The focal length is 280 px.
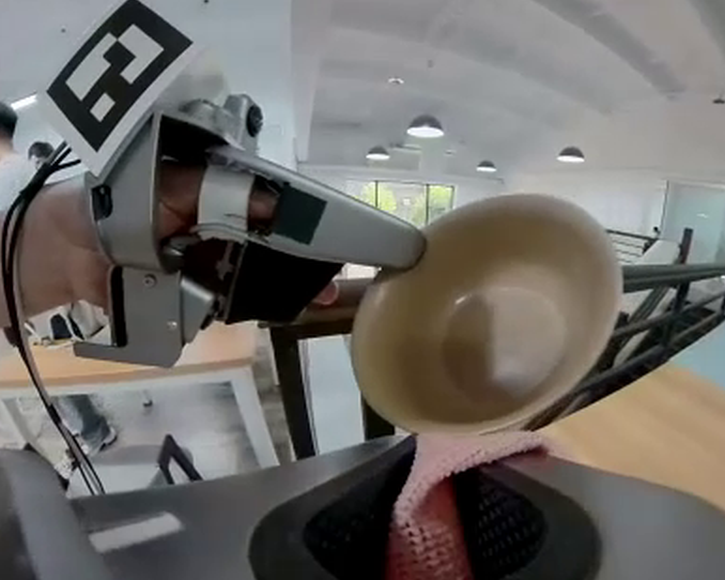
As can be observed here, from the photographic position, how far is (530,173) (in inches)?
237.97

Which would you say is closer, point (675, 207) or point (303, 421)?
point (303, 421)

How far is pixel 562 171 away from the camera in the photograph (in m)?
5.201

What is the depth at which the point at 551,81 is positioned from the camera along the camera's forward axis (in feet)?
11.408

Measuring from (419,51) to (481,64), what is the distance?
3.368 ft

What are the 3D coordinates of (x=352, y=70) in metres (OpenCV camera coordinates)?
(-0.342, -3.702, 4.214)

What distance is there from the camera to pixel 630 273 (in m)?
0.604

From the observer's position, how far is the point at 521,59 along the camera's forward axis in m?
3.145

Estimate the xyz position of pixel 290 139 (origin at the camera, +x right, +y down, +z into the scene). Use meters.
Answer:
(-1.234, -2.384, 4.364)

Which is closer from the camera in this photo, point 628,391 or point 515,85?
point 628,391

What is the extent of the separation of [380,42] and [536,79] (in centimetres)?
266.1

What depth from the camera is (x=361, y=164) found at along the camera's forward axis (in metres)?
6.987

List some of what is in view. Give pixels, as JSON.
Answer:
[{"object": "red cloth", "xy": [417, 564]}, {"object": "bowl", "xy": [489, 308]}]

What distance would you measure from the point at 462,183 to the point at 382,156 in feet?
8.232

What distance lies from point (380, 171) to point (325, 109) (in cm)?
205.4

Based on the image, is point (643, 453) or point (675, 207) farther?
point (675, 207)

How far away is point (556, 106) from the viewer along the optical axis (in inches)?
164.15

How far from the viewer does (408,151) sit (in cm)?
682.3
